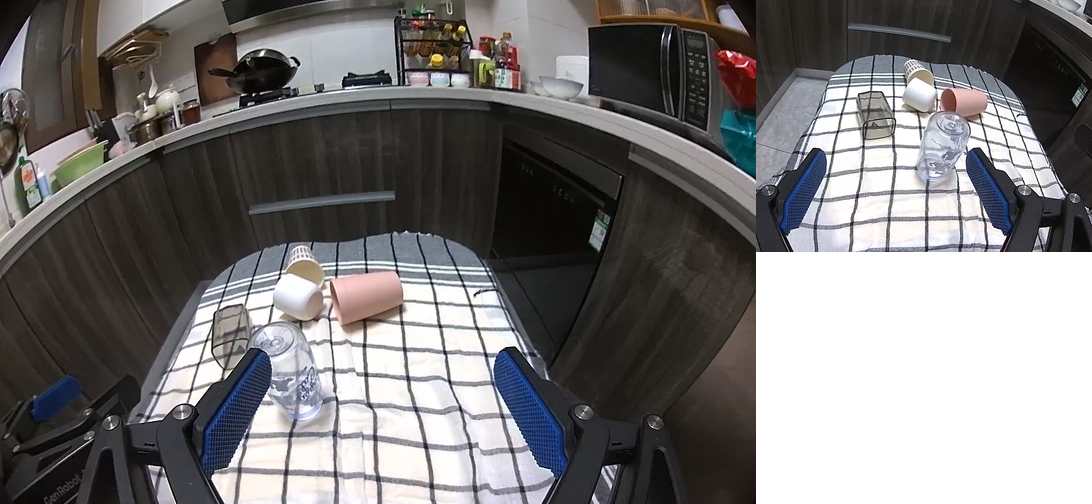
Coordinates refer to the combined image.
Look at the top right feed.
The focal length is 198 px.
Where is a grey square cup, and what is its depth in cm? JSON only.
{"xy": [875, 115], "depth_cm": 36.9}
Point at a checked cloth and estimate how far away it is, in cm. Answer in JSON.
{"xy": [898, 200], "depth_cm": 29.1}
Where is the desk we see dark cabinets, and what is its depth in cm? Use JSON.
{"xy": [898, 7], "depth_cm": 94.8}
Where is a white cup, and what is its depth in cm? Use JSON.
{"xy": [919, 94], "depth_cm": 43.6}
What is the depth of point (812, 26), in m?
1.035
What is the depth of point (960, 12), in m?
0.929
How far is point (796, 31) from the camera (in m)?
1.055
